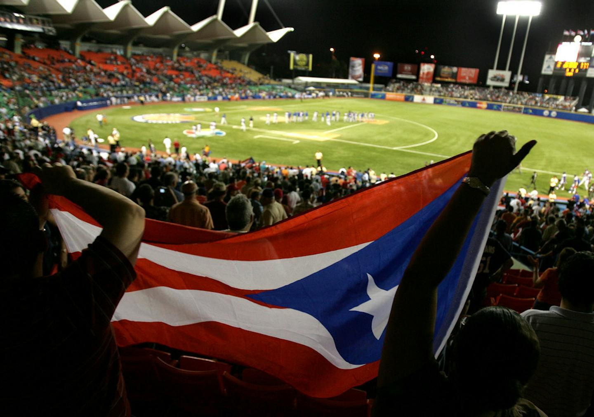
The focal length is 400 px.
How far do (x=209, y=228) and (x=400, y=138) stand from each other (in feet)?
106

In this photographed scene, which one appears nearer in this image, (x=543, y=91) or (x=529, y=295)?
(x=529, y=295)

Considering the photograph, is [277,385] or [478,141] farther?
[277,385]

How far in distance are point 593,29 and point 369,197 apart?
277 ft

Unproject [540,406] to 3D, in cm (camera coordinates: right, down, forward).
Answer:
(155, 126, 256)

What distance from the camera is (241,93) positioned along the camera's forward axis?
6450cm

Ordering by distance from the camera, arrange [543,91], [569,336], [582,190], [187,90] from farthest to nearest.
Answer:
1. [543,91]
2. [187,90]
3. [582,190]
4. [569,336]

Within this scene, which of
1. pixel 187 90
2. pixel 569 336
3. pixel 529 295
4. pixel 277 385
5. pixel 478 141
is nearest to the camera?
pixel 478 141

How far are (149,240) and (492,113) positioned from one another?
6342 centimetres

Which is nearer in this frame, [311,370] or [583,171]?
[311,370]

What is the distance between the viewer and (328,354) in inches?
106

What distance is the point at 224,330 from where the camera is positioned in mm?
2938

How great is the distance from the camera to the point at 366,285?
2652 millimetres

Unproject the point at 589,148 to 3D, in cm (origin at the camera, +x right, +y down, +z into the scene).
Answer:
(2648, -547, 3638)

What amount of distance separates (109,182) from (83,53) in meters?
67.0

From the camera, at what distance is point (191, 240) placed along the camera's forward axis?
303 centimetres

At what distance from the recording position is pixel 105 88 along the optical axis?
162ft

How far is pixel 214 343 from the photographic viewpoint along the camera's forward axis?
296 cm

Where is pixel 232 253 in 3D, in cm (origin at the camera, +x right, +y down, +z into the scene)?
(-46, 33, 289)

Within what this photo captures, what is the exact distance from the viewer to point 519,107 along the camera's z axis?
2361 inches

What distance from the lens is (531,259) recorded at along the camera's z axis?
576 centimetres

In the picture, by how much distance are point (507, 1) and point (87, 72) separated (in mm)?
62411

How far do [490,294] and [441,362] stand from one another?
325 cm
